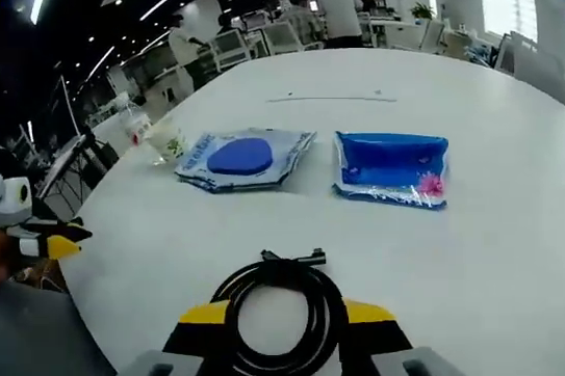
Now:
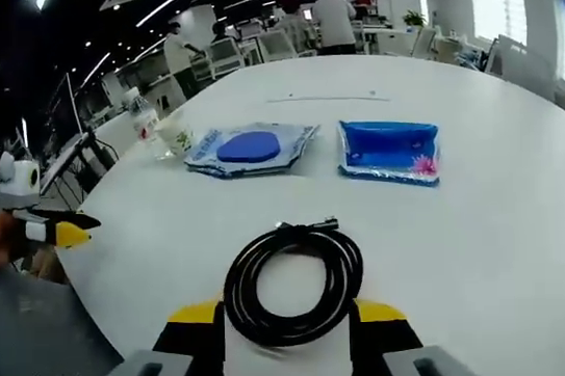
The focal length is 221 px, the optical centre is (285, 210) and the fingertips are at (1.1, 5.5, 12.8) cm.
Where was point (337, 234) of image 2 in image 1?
[320, 273]
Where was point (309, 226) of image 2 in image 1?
[293, 261]
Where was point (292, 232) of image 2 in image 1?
[276, 265]
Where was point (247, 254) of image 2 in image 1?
[229, 285]
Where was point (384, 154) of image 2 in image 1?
[385, 169]
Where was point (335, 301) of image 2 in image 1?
[317, 341]
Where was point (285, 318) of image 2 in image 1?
[268, 356]
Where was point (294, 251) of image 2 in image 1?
[278, 285]
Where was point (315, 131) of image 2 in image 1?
[312, 139]
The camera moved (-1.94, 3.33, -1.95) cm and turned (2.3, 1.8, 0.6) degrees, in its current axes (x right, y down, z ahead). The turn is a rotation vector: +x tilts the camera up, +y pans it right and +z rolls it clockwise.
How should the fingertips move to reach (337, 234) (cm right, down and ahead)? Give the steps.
Match in image 1: (320, 273)
Lens distortion: small
With the camera's turn undone = (320, 273) rotated by (-2.3, -1.8, -0.6) degrees = (314, 282)
Shift in y = 282 - 234 = 48 px
Pixels from centre = 282 - 210 = 72 px
Depth = (focal length * move down - pixels from centre * move ahead) / shift = (221 * 3.33 - 72 * (-1.95)) / 48 = (735.93 - (-140.4)) / 48 = 876.33 / 48 = 18.3 cm
Right of the camera = (x - centre x) * depth / focal length = (337 - 285) * 18.3 / 221 = 4.3 cm
Down from the camera = (y - centre y) * depth / focal length = (234 - 210) * 18.3 / 221 = 2.0 cm
Offset = (right, down, depth) - fingertips = (4.3, 2.0, 18.3) - (1.1, 5.5, 12.8) = (3.2, -3.5, 5.5) cm
If I closed now, would that point be between the fingertips? no
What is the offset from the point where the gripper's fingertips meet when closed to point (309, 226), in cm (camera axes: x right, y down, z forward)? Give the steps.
Match in image 1: (293, 261)
Lens distortion: small
With the camera's turn undone = (293, 261) rotated by (-2.3, -1.8, -0.6) degrees = (287, 270)
Shift in y = 270 - 226 = 44 px
Pixels from centre = 270 - 210 = 60 px
Depth = (focal length * move down - pixels from centre * move ahead) / shift = (221 * 3.33 - 60 * (-1.95)) / 44 = (735.93 - (-117)) / 44 = 852.93 / 44 = 19.4 cm
Right of the camera = (x - centre x) * depth / focal length = (309 - 285) * 19.4 / 221 = 2.1 cm
Down from the camera = (y - centre y) * depth / focal length = (226 - 210) * 19.4 / 221 = 1.4 cm
Offset = (right, down, depth) - fingertips = (2.1, 1.4, 19.4) - (1.1, 5.5, 12.8) = (1.0, -4.1, 6.6) cm
If I closed now, would that point be between the fingertips? no
